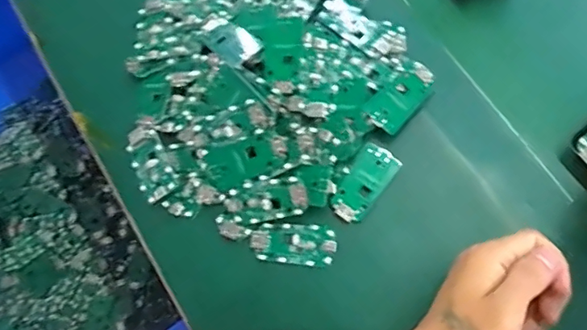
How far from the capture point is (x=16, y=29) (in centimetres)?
89.3

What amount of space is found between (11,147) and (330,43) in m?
0.645

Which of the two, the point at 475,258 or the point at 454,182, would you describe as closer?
the point at 475,258

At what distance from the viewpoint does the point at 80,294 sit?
0.765 meters

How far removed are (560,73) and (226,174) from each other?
2.702 feet

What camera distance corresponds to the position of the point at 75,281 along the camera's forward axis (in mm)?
770

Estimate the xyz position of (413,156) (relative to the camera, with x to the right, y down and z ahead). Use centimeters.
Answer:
(9.6, -0.7, 39.9)

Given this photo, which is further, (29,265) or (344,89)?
(29,265)

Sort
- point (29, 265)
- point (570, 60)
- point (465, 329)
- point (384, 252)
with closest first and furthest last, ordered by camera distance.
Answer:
1. point (465, 329)
2. point (384, 252)
3. point (29, 265)
4. point (570, 60)

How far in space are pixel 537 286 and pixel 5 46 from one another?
914 mm

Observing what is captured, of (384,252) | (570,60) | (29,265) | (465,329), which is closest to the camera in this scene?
(465,329)

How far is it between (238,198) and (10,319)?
53.9 cm

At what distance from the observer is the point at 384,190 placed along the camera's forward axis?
1.292 ft

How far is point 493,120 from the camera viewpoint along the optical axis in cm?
40.4

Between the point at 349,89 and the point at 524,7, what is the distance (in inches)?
27.23

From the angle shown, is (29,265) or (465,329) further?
(29,265)

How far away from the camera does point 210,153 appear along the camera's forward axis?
0.414 metres

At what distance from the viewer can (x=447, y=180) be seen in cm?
38.8

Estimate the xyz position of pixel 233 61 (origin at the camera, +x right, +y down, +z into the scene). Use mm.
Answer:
(-45, -80, 409)

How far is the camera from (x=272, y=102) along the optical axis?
0.405m

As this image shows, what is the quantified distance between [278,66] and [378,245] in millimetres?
162

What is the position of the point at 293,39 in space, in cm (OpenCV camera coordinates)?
(0.1, -10.0, 41.3)

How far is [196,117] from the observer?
42.8 centimetres
